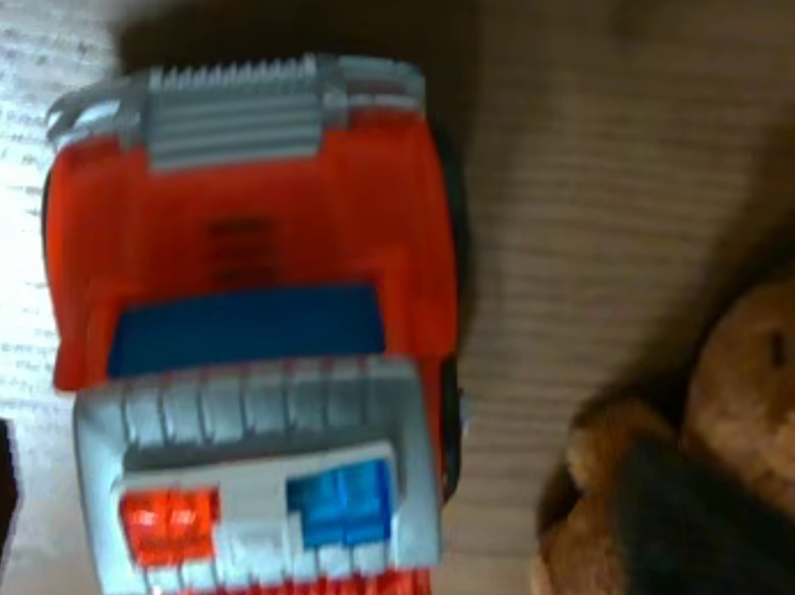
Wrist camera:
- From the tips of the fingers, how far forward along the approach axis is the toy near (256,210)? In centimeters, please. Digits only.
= 1.5
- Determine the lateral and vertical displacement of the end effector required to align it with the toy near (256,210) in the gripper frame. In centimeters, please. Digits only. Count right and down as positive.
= [-0.6, -3.2]
